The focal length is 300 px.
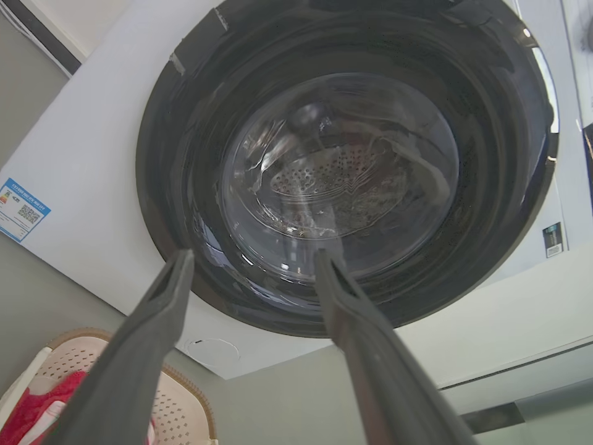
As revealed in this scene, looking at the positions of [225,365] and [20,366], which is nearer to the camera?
[20,366]

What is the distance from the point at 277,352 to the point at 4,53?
924 millimetres

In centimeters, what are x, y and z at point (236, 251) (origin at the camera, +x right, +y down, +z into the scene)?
(-8.9, 4.3, 43.0)

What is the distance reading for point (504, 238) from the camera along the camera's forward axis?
405 mm

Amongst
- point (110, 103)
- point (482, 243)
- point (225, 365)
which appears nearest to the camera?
point (110, 103)

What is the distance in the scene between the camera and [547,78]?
30.3 centimetres

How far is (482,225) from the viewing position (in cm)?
40.9

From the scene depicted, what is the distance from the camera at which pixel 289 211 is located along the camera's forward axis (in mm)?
438

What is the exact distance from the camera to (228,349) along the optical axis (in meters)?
0.614

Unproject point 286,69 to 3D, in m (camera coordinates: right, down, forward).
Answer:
(-0.010, -0.154, 0.296)

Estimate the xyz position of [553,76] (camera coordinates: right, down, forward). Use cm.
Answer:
(27.2, -15.5, 33.4)

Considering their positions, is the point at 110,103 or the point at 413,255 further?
the point at 413,255

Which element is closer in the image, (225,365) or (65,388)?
(65,388)

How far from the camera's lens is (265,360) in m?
0.639

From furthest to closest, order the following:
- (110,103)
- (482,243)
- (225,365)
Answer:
1. (225,365)
2. (482,243)
3. (110,103)

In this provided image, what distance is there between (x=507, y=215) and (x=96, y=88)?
0.503 m

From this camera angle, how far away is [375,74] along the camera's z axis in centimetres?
31.4

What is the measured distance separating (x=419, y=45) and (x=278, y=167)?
199 mm

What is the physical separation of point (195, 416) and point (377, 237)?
1.307ft

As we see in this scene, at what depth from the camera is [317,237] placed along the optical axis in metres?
0.466

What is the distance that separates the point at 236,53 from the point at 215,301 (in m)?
0.343

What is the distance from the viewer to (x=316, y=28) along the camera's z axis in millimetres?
271

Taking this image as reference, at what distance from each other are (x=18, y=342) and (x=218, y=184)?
0.373 metres
